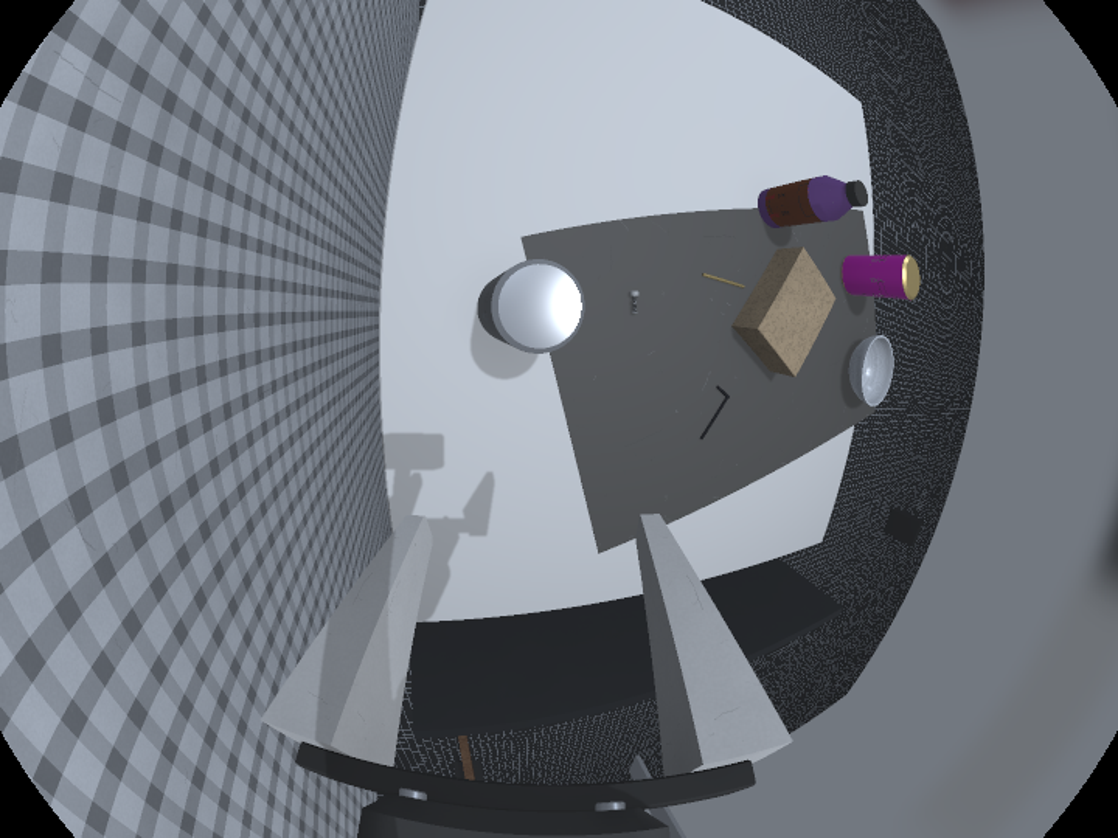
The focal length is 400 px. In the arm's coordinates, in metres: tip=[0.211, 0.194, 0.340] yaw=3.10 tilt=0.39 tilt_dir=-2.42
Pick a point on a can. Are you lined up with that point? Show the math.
Can: at (533, 306)
Spot straight below the gripper: (467, 378)
Gap right in the picture ≈ 0.040 m
Gap up in the picture ≈ 0.066 m
Picture right, in the arm's axes = (cos(yaw), sin(yaw)) = (cos(3.10), sin(3.10)) = (-0.999, 0.042)
Picture up, in the arm's axes = (-sin(yaw), cos(yaw)) = (-0.042, -0.999)
Move = gap right × picture right + gap up × picture up = 0.040 × (-0.999, 0.042) + 0.066 × (-0.042, -0.999) = (-0.043, -0.064) m
Goal = tip + move = (0.211, 0.194) + (-0.043, -0.064) = (0.168, 0.130) m
Length of the move = √((-0.043)² + (-0.064)²) = 0.077 m
Lined up (within 0.02 m)? 0.077 ≥ 0.02, so no
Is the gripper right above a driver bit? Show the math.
Driver bit: at (722, 280)
Spot straight below the gripper: (467, 378)
Gap right in the picture ≈ 0.297 m
Gap up in the picture ≈ 0.100 m
Picture right, in the arm's axes = (cos(yaw), sin(yaw)) = (cos(3.10), sin(3.10)) = (-0.999, 0.042)
Picture up, in the arm's axes = (-sin(yaw), cos(yaw)) = (-0.042, -0.999)
Move = gap right × picture right + gap up × picture up = 0.297 × (-0.999, 0.042) + 0.100 × (-0.042, -0.999) = (-0.301, -0.087) m
Goal = tip + move = (0.211, 0.194) + (-0.301, -0.087) = (-0.090, 0.107) m
Length of the move = √((-0.301)² + (-0.087)²) = 0.313 m
Lined up (within 0.02 m)? 0.313 ≥ 0.02, so no
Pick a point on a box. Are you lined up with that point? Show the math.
Box: at (786, 311)
Spot straight below the gripper: (467, 378)
Gap right in the picture ≈ 0.364 m
Gap up in the picture ≈ 0.068 m
Picture right, in the arm's axes = (cos(yaw), sin(yaw)) = (cos(3.10), sin(3.10)) = (-0.999, 0.042)
Picture up, in the arm's axes = (-sin(yaw), cos(yaw)) = (-0.042, -0.999)
Move = gap right × picture right + gap up × picture up = 0.364 × (-0.999, 0.042) + 0.068 × (-0.042, -0.999) = (-0.366, -0.053) m
Goal = tip + move = (0.211, 0.194) + (-0.366, -0.053) = (-0.155, 0.141) m
Length of the move = √((-0.366)² + (-0.053)²) = 0.370 m
Lined up (within 0.02 m)? 0.370 ≥ 0.02, so no
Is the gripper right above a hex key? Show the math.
Hex key: at (716, 412)
Spot straight below the gripper: (467, 378)
Gap right in the picture ≈ 0.297 m
Gap up in the picture ≈ -0.063 m
Picture right, in the arm's axes = (cos(yaw), sin(yaw)) = (cos(3.10), sin(3.10)) = (-0.999, 0.042)
Picture up, in the arm's axes = (-sin(yaw), cos(yaw)) = (-0.042, -0.999)
Move = gap right × picture right + gap up × picture up = 0.297 × (-0.999, 0.042) + (-0.063) × (-0.042, -0.999) = (-0.294, 0.075) m
Goal = tip + move = (0.211, 0.194) + (-0.294, 0.075) = (-0.083, 0.269) m
Length of the move = √((-0.294)² + 0.075²) = 0.303 m
Lined up (within 0.02 m)? 0.303 ≥ 0.02, so no
